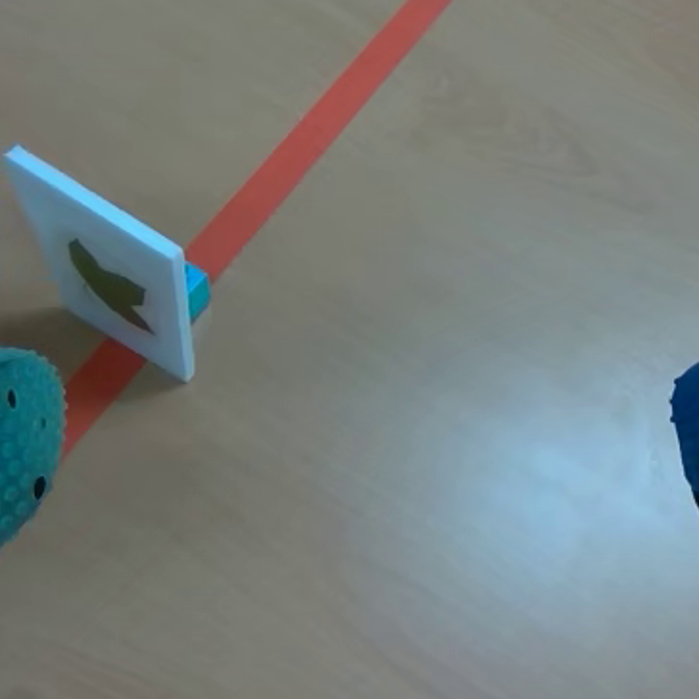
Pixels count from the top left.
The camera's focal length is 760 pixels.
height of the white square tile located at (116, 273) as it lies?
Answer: 3.8 inches
